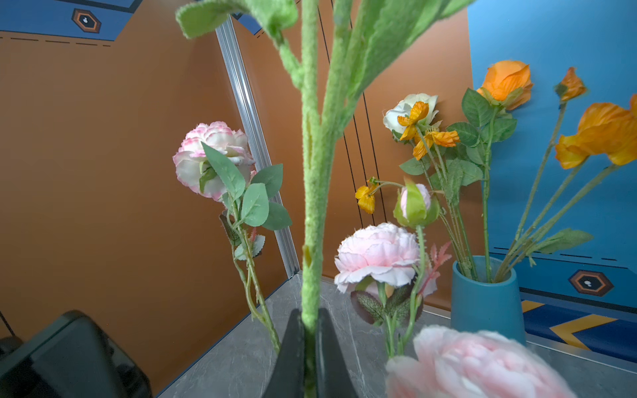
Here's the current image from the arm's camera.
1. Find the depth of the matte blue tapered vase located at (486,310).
0.290 meters
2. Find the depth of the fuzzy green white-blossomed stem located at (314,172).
0.068 meters
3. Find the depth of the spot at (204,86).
0.673 meters
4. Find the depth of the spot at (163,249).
0.588 meters
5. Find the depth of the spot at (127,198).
0.535 meters
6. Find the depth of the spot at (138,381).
0.127 meters
